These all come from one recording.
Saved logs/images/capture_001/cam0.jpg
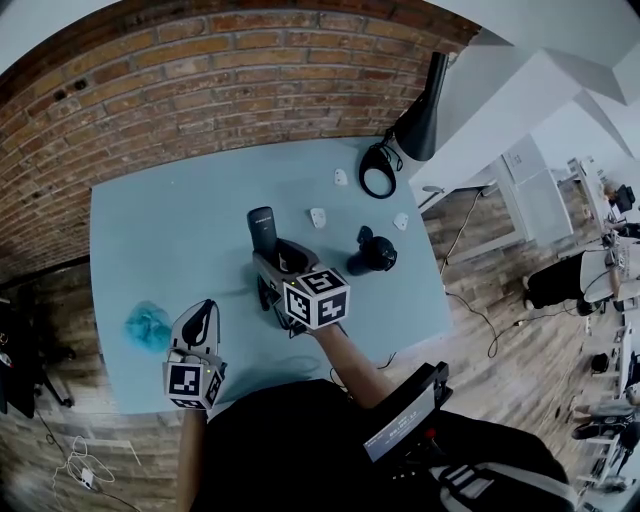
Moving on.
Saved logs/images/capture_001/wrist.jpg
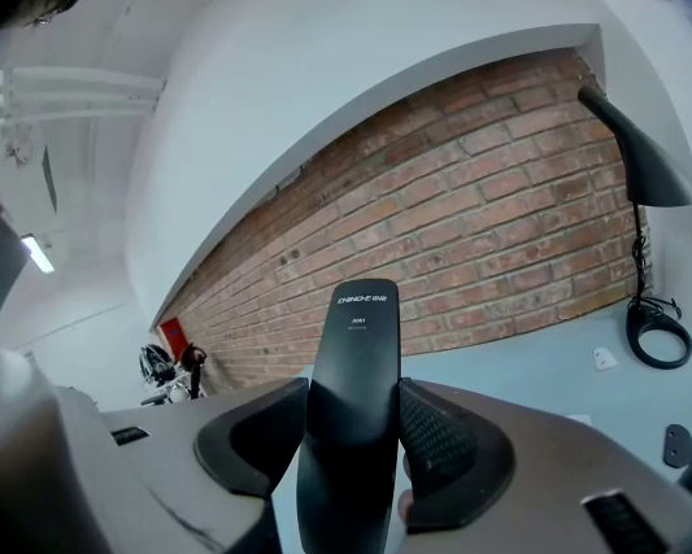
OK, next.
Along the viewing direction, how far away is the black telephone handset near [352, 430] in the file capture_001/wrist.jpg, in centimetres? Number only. 8.4
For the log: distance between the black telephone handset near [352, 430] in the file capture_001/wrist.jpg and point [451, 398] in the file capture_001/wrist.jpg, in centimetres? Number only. 5.2
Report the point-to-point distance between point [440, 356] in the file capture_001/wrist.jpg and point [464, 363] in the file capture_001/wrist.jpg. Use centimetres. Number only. 8.0
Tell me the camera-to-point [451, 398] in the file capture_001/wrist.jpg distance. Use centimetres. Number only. 6.5
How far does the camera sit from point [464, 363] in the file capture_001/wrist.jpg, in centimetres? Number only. 42.2
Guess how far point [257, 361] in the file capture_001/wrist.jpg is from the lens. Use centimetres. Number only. 101.6
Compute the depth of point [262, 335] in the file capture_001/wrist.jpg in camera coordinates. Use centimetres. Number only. 91.0
